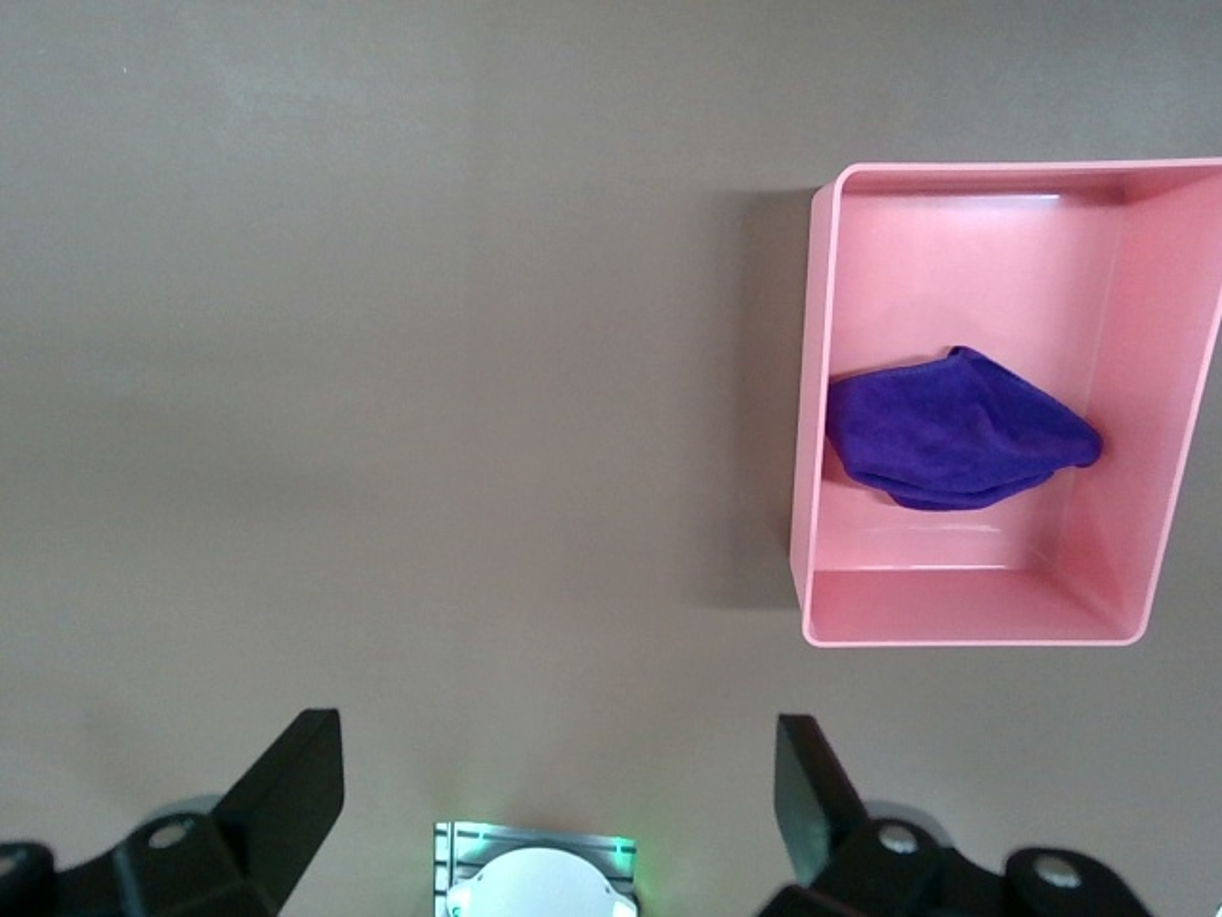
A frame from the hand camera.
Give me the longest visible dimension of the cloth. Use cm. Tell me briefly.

17.1 cm end to end.

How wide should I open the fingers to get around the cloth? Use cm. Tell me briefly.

12.0 cm wide.

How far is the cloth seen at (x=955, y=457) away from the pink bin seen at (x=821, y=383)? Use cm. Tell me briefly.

Close to 14.3 cm.

